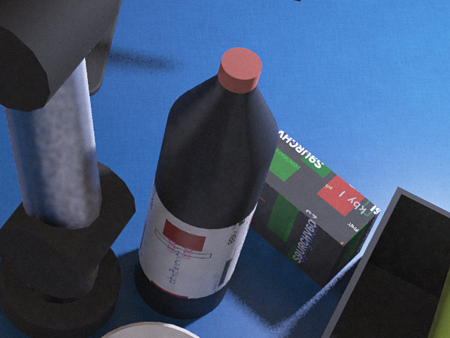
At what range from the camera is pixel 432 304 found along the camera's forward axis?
1.150 meters

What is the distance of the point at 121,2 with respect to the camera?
129.7cm

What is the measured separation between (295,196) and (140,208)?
6.15 inches

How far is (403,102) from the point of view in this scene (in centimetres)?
129.4

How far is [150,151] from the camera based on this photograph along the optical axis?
120.0 cm

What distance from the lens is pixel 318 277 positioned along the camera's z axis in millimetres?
1135

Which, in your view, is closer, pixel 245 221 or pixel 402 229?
pixel 245 221

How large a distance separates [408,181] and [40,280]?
0.425m

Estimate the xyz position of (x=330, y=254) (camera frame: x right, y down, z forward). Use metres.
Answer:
(0.097, 0.078, 1.100)

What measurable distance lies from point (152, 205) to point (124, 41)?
0.320 metres

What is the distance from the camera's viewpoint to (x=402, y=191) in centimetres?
107.3

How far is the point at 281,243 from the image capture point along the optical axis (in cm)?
114.6

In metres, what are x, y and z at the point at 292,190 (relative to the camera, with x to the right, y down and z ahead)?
(0.062, 0.020, 1.106)

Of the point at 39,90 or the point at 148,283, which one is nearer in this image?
the point at 39,90

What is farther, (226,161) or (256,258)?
(256,258)

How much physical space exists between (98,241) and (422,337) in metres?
0.339

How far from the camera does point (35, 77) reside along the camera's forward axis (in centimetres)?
79.3
